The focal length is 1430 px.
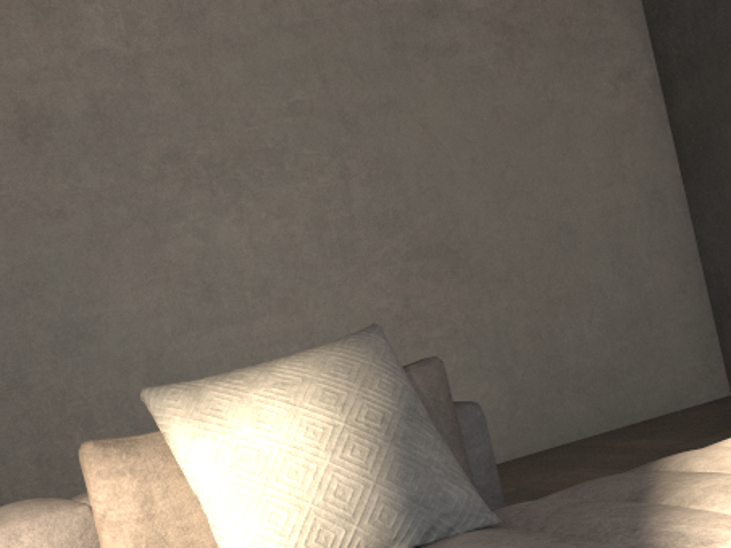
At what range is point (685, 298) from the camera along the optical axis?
250 inches

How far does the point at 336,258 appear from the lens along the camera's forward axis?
18.5 ft

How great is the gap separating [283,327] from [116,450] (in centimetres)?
288

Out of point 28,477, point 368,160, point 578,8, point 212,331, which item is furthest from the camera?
point 578,8

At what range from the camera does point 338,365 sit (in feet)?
9.05

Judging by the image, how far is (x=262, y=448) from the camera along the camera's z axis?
8.47ft

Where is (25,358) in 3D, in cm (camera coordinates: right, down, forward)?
(-122, 30, 504)

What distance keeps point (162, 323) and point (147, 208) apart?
43cm

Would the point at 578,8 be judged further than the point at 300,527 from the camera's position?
Yes

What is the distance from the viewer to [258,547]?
2.48 metres

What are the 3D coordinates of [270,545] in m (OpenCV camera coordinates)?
(-0.17, 0.47, 2.48)

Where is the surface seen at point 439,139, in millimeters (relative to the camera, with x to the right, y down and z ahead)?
(301, -552, 5885)

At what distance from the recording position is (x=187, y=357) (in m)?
5.31

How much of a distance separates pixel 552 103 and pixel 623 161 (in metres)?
0.42

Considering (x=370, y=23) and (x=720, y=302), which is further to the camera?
(x=720, y=302)

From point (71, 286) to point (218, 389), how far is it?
260cm

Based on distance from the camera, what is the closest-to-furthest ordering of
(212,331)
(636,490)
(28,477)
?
(636,490)
(28,477)
(212,331)

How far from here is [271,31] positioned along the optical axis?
560 centimetres

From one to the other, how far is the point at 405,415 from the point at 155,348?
106 inches

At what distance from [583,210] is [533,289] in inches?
16.9

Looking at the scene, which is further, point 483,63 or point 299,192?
point 483,63

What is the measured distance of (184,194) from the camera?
17.6ft

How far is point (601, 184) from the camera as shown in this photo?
20.4 feet
